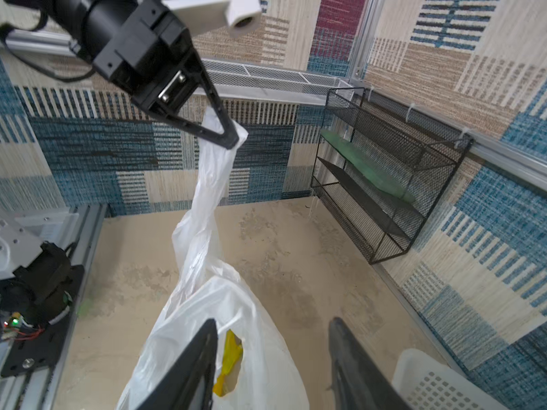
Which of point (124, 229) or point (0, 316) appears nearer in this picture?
point (0, 316)

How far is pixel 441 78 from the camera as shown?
0.49m

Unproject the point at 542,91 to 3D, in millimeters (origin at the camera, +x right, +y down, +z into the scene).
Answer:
(420, -166, 359)

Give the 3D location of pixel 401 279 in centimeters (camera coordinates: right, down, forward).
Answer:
(35.5, 19.4, 64.1)

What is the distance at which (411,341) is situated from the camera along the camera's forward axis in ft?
1.74

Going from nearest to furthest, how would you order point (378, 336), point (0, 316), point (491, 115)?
point (0, 316) < point (491, 115) < point (378, 336)

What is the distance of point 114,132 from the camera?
59.8 cm

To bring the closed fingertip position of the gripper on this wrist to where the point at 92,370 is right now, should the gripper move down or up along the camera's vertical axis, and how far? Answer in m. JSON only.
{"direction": "down", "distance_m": 0.215}

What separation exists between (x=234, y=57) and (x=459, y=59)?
49.7 centimetres

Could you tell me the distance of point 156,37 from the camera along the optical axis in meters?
0.16

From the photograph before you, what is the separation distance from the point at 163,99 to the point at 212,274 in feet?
0.69

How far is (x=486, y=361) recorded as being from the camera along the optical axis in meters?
0.47

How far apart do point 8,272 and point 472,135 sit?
78.5 centimetres

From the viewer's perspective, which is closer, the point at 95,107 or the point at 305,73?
the point at 95,107

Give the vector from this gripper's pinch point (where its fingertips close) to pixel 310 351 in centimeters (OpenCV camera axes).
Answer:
(7.5, 23.2, 38.2)

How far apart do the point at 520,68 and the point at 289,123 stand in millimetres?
519

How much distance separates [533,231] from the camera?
15.40 inches

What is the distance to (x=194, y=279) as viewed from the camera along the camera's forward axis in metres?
0.30

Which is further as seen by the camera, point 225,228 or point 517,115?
point 225,228

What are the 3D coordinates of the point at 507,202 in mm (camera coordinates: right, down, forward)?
(426, -4, 419)

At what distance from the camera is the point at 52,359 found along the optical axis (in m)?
0.39

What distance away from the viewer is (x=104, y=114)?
56.9 centimetres

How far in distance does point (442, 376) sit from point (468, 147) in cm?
38.0

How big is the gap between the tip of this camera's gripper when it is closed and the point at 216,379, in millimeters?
116

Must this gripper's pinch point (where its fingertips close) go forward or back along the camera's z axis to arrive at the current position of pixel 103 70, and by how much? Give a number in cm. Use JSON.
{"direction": "forward", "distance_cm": 6.4}

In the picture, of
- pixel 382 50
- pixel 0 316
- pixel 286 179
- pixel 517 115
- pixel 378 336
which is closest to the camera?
pixel 0 316

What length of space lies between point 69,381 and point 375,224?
74.3 cm
